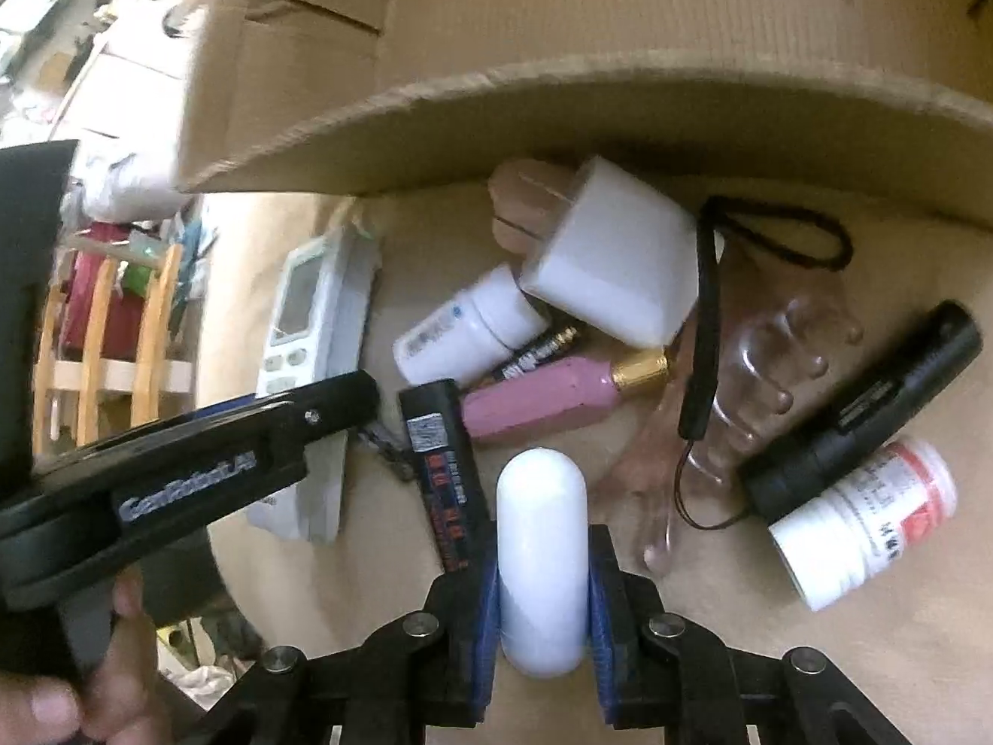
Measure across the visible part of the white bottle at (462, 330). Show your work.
True span: about 2.6 cm
Edge pixels: (443, 304), (492, 370)
Span in the image = sqrt((492 - 443)^2 + (370 - 304)^2) = 82 px
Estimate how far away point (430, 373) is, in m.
0.143
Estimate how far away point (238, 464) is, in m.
0.097
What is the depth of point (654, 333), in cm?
11.5
